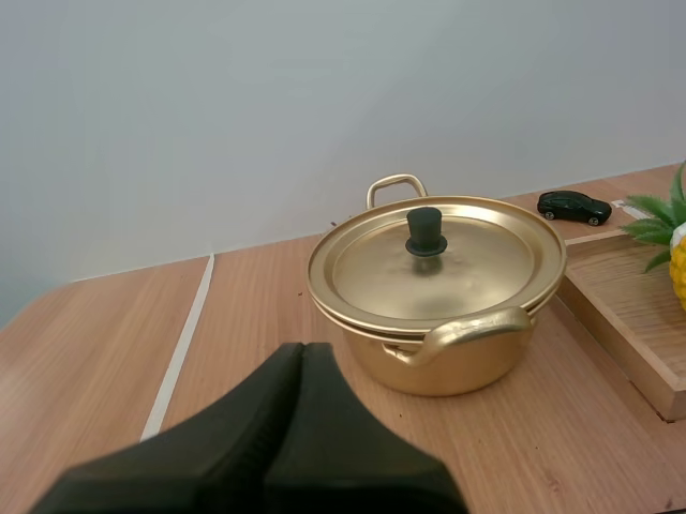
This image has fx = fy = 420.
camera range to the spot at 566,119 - 45.9 cm.
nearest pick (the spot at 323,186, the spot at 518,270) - The spot at 518,270.
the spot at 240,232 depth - 49.5 cm.
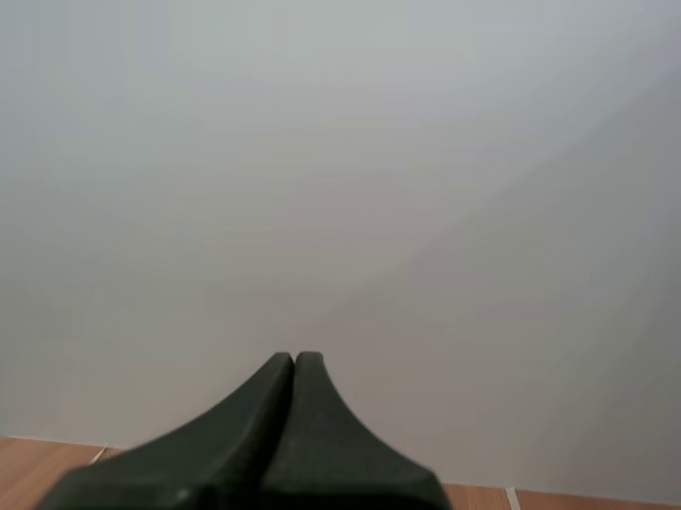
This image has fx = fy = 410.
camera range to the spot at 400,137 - 49.2 cm.
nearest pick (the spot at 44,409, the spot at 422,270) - The spot at 422,270.
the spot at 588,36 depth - 44.7 cm.
